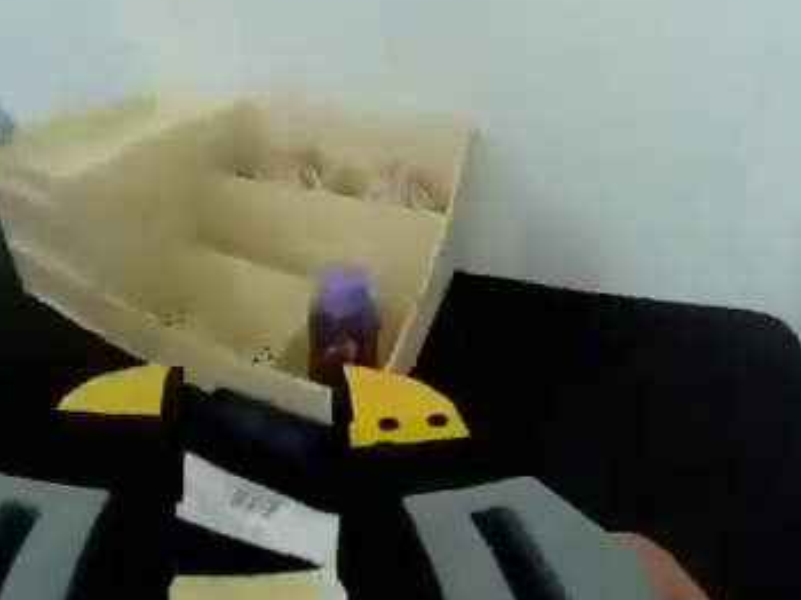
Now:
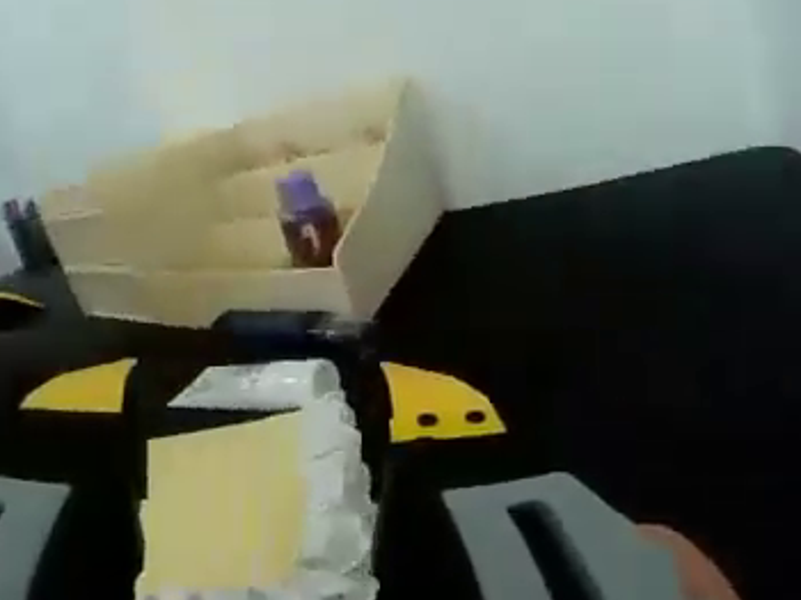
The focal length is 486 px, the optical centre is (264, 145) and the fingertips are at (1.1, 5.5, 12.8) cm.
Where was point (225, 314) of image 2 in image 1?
[217, 393]
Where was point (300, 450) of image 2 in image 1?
out of view
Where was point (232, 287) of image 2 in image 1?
[224, 370]
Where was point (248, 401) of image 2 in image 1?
[258, 537]
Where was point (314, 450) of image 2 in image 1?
out of view
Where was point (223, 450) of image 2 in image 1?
out of view
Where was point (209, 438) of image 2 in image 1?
[230, 590]
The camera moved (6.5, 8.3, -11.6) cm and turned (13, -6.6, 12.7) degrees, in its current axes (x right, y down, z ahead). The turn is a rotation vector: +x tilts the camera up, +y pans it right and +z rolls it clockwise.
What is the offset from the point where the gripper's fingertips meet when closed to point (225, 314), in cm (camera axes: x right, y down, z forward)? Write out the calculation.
Same point in image 1: (217, 393)
Lens distortion: too large to triangulate
Estimated depth ~ 33.0 cm
Right of the camera ~ -2.8 cm
Down from the camera ~ 12.1 cm
From the fingertips = (right, down, depth) - fingertips = (-2.8, 12.1, 33.0) - (1.1, 5.5, 12.8) = (-3.9, 6.6, 20.2) cm
Between the fingers? no
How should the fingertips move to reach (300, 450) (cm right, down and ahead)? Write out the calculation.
Same point in image 1: out of view, so can't triangulate
Estimated depth ~ 17.9 cm
Right of the camera ~ 1.6 cm
Down from the camera ~ 13.1 cm
From the fingertips = (right, down, depth) - fingertips = (1.6, 13.1, 17.9) - (1.1, 5.5, 12.8) = (0.5, 7.6, 5.1) cm
Between the fingers? no
